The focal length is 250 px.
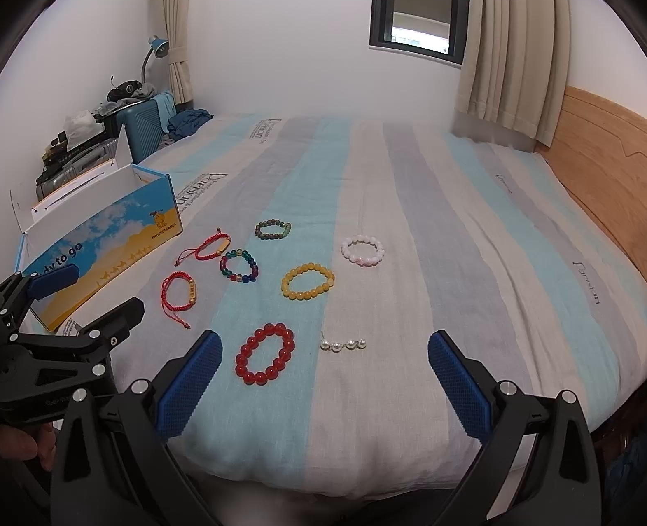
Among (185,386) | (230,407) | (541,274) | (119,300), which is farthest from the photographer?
(541,274)

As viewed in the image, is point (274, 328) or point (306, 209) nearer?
point (274, 328)

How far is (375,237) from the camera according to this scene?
0.435 meters

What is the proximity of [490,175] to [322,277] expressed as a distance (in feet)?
2.887

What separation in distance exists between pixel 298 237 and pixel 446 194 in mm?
449

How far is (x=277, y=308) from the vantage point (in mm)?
318

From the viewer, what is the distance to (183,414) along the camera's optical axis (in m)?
0.067

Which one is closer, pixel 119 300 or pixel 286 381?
pixel 286 381

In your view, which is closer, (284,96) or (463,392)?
(463,392)

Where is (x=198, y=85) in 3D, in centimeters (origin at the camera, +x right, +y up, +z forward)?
(-69.8, 98.2, 101.8)

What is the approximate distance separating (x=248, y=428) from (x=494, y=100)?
1436mm

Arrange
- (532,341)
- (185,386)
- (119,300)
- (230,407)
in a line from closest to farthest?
(185,386), (230,407), (532,341), (119,300)

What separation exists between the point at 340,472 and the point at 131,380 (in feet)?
0.842

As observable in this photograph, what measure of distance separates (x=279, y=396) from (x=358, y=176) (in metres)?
0.588

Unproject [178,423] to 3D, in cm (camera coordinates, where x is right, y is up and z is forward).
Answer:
(-4.8, -5.3, 6.1)

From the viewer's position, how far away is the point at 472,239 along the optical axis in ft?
1.485

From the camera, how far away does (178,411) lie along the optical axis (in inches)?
2.49

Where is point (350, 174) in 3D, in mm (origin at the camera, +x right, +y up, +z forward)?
(74, 246, 673)

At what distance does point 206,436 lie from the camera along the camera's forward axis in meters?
0.191

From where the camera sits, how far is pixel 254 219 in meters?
0.472

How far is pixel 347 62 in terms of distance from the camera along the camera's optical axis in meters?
0.932

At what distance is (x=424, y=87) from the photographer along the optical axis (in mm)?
960
